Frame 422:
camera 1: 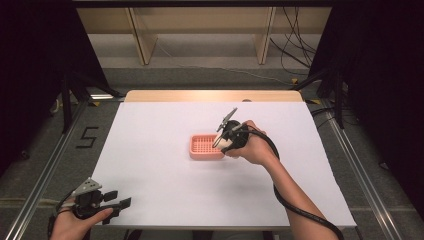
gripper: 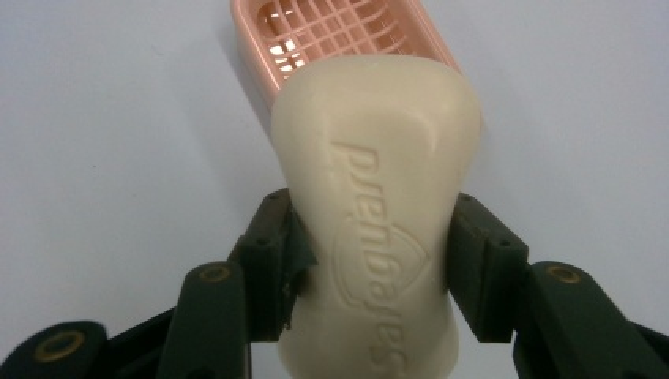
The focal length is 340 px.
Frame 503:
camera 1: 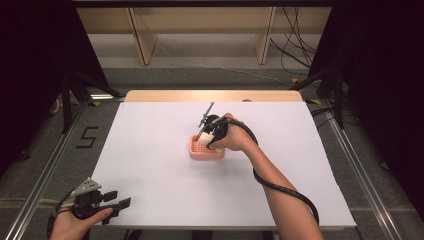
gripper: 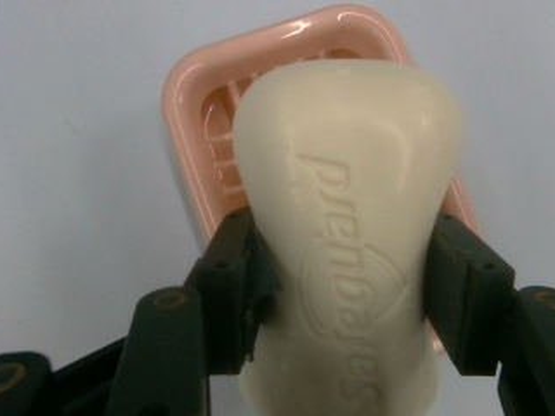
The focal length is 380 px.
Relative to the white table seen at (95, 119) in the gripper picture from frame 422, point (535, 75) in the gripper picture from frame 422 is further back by 3 centimetres.
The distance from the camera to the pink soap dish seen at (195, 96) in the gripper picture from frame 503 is 13 centimetres.
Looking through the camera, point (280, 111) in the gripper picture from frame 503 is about 8 centimetres away.
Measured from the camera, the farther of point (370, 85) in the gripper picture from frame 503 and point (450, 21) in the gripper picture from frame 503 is point (450, 21) in the gripper picture from frame 503.
